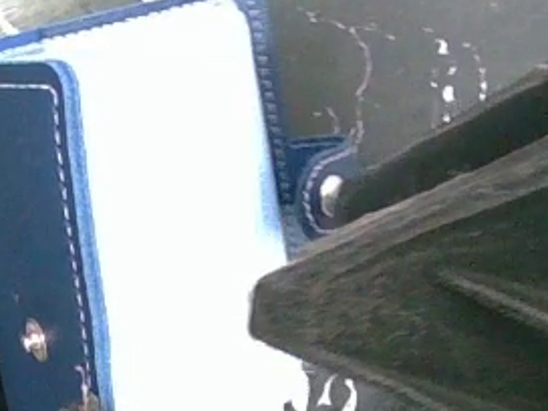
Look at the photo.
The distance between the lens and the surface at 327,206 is 0.22 m.
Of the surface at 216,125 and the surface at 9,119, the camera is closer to the surface at 9,119.
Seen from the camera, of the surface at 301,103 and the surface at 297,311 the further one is the surface at 301,103.
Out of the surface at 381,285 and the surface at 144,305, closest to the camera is the surface at 381,285.
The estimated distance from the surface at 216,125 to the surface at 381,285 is 0.08 m.
